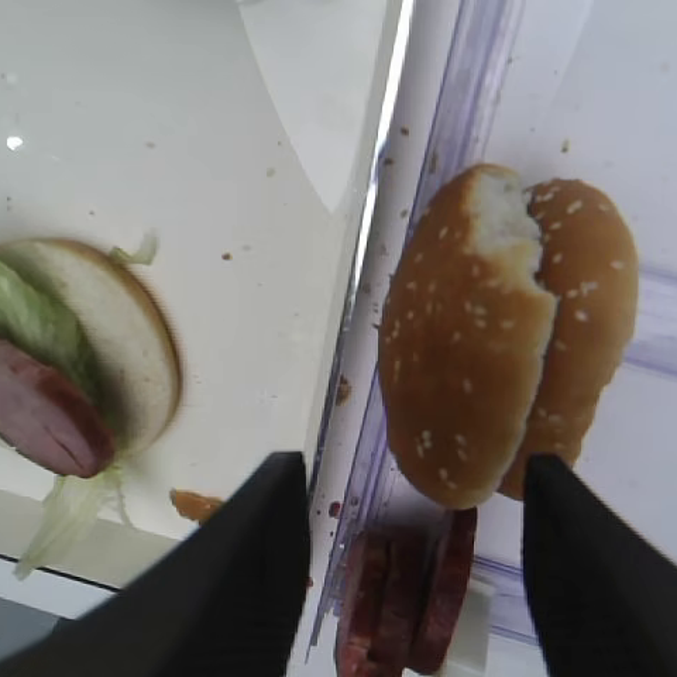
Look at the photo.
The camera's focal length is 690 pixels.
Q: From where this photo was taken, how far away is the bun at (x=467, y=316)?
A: 139 millimetres.
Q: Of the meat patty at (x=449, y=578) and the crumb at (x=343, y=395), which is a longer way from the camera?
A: The crumb.
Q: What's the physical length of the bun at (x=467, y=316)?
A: 81 millimetres.
